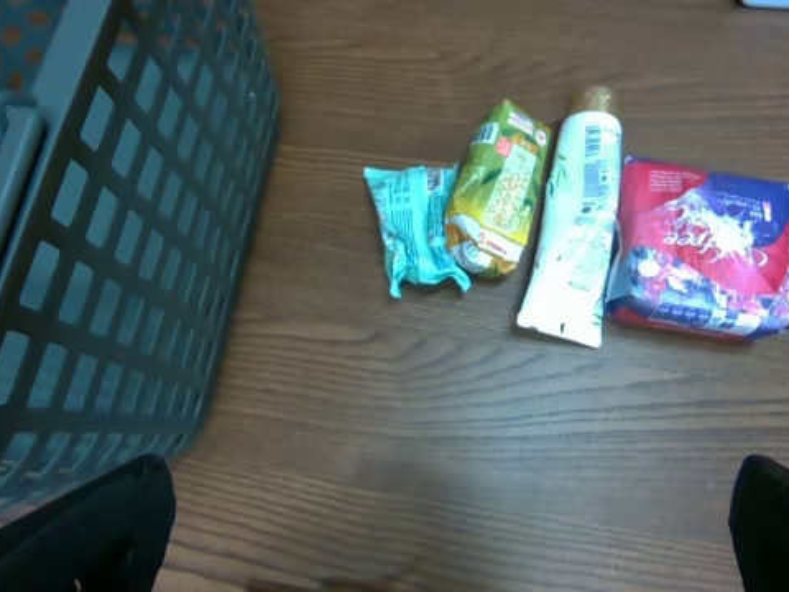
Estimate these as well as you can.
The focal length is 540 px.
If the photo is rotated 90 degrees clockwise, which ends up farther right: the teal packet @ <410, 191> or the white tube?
the teal packet
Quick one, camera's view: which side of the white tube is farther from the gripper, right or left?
right
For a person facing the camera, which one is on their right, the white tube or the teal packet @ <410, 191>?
the teal packet
